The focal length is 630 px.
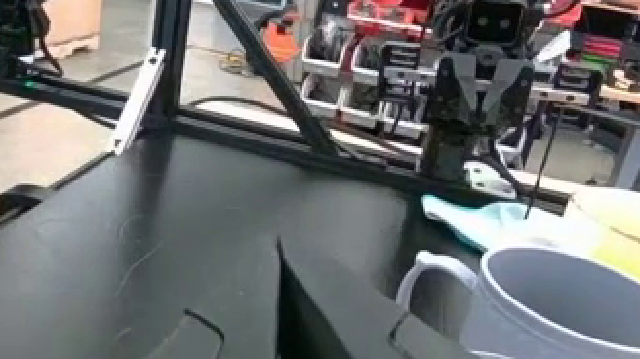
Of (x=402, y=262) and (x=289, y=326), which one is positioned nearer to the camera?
(x=289, y=326)

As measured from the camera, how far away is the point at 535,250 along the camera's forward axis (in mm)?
338

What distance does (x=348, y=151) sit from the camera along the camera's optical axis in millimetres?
783

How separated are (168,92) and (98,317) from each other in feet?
1.373

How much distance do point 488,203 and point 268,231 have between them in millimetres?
276

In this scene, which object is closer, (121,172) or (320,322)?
(320,322)

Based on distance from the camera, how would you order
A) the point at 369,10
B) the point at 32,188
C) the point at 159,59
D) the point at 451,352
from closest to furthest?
the point at 451,352 < the point at 32,188 < the point at 159,59 < the point at 369,10

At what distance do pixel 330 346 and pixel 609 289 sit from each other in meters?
0.296

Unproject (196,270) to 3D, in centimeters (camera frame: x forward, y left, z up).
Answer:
(50.5, 10.0, -7.3)

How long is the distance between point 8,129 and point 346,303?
297.5 centimetres

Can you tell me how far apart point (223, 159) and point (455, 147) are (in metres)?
0.265

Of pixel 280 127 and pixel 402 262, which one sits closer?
pixel 402 262

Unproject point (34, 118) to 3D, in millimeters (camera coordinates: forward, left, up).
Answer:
(2880, 1375, 294)

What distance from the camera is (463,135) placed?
0.753m

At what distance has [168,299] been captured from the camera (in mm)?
460

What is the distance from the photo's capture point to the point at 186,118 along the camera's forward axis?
2.676 feet

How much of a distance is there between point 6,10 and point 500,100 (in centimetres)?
59.4

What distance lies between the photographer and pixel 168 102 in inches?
31.04

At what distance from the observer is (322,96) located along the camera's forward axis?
2.306 metres

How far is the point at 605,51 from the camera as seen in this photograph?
2.547m

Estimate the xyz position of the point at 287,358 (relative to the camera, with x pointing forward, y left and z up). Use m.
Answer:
(0.090, 0.005, -0.025)

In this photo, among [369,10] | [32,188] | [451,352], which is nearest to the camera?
[451,352]

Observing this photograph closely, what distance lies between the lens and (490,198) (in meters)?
0.744
